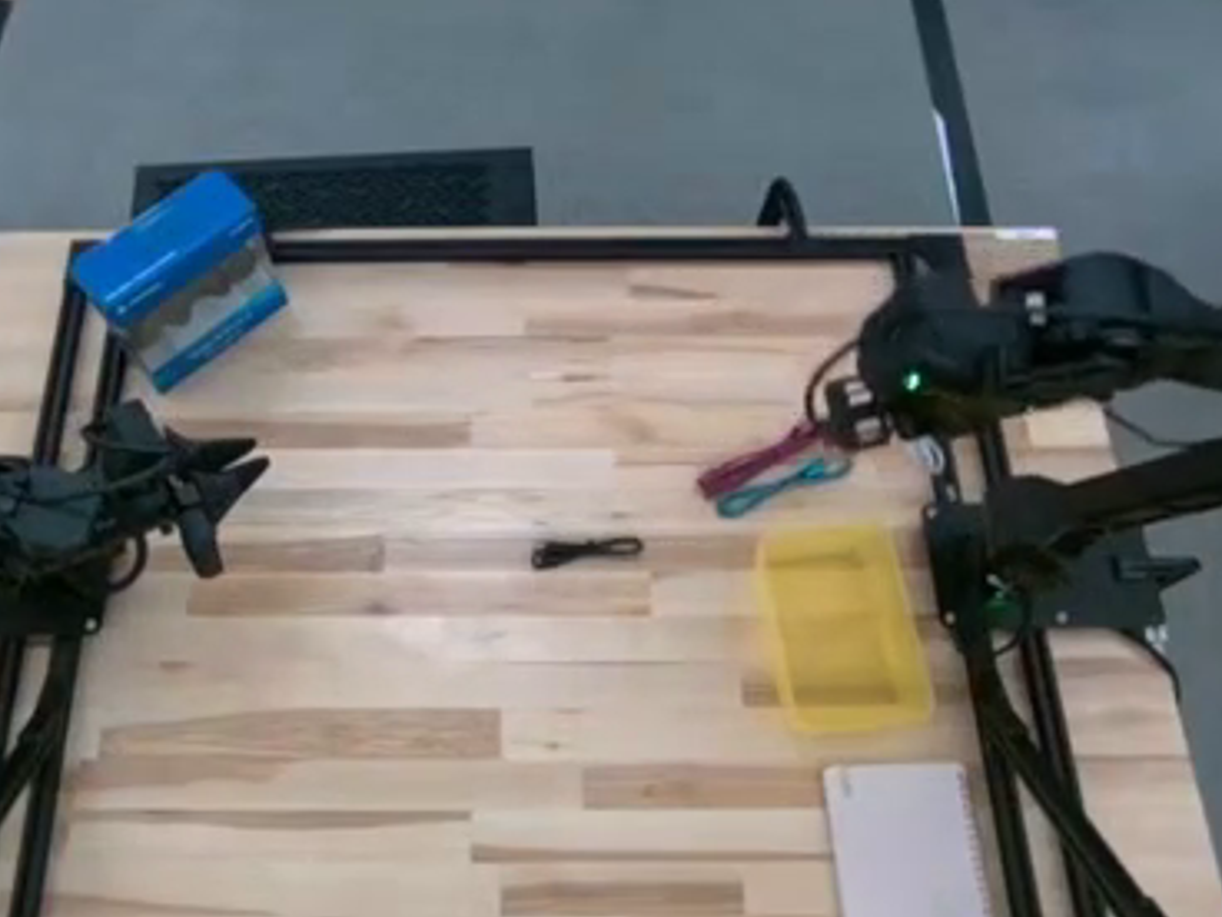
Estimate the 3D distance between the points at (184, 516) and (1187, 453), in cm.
77.6
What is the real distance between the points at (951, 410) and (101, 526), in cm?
65.7
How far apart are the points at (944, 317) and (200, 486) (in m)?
0.58
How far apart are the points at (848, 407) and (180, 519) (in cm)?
52.0
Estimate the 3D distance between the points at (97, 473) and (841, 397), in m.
0.59
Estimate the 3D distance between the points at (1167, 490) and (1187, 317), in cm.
24.5
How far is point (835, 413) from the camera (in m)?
0.76
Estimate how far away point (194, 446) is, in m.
0.92
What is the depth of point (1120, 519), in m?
0.84
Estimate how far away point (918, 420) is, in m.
0.78
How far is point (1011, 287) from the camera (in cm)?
66.3
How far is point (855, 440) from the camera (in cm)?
75.4
